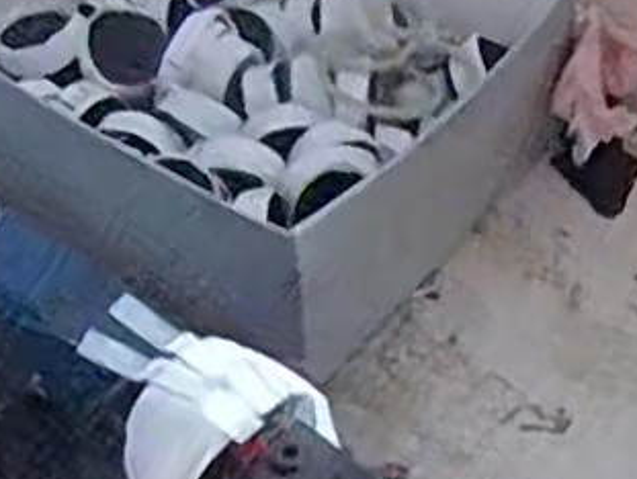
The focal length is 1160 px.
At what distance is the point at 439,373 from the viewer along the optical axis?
0.585m

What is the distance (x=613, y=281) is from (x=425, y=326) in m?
0.109

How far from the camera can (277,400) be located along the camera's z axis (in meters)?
0.385

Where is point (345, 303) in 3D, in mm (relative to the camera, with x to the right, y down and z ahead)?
(13, 31, 569)

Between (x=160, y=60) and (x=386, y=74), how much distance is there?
0.420 feet

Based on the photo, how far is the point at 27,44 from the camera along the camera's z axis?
69.5 centimetres

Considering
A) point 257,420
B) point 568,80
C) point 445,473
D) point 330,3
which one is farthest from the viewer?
point 330,3

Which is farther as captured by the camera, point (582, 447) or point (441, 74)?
point (441, 74)

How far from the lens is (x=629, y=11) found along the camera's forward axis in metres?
0.642

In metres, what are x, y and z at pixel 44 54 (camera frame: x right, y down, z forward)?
(-0.160, -0.109, 0.687)

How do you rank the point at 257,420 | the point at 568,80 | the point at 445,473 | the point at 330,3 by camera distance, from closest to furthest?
1. the point at 257,420
2. the point at 445,473
3. the point at 568,80
4. the point at 330,3

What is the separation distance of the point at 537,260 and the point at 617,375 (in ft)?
0.263

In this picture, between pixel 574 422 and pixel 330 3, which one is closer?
pixel 574 422

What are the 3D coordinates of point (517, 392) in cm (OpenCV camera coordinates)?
(9.9, 7.6, 57.6)

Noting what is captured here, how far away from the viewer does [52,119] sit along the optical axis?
64.7cm

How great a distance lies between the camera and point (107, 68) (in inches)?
26.90

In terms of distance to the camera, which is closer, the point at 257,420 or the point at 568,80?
the point at 257,420

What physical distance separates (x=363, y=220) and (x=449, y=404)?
0.352 feet

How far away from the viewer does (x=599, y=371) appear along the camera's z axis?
58.2 cm

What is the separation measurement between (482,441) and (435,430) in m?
0.023

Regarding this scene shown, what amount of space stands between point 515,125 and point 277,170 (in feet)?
0.424

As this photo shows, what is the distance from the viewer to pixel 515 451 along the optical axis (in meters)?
0.553

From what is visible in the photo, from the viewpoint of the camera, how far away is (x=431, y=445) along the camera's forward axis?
1.820 feet
